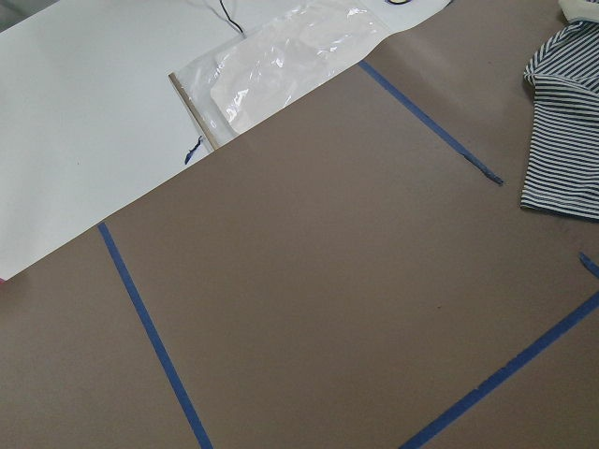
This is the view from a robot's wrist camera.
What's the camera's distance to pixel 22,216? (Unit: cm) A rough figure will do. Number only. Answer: 70
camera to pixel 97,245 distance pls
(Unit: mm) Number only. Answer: 532
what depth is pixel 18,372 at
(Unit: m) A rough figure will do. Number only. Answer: 0.47
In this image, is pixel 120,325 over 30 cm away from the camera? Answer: yes
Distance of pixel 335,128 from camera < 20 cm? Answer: no
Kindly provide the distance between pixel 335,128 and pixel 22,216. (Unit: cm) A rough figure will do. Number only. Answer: 53
